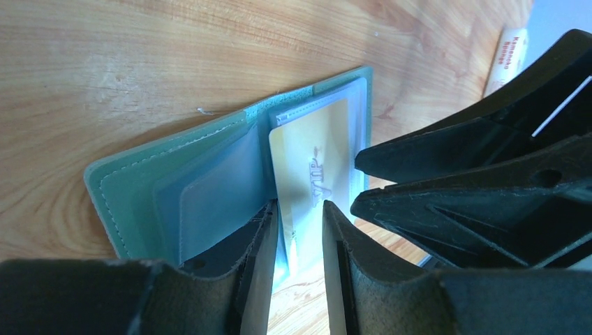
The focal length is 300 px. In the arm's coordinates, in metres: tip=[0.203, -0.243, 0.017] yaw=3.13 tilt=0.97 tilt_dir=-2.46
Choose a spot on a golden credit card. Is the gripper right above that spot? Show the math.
Golden credit card: pixel (311, 157)
Where the gripper would land: (295, 204)
Error right in the image ≈ 0.010 m
Error up in the image ≈ 0.023 m
Image right, in the arm's axes = (cos(yaw), sin(yaw)) = (cos(3.13), sin(3.13)) = (-1.000, 0.012)
Image up, in the arm's axes = (-sin(yaw), cos(yaw)) = (-0.012, -1.000)
Move = error right · image right + error up · image up = 0.010 · (-1.000, 0.012) + 0.023 · (-0.012, -1.000) = (-0.010, -0.023) m
Target = tip + move = (0.203, -0.243) + (-0.010, -0.023) = (0.193, -0.266) m
Length of the move = √((-0.010)² + (-0.023)²) = 0.025 m
Lined up (within 0.02 m)? 0.025 ≥ 0.02, so no
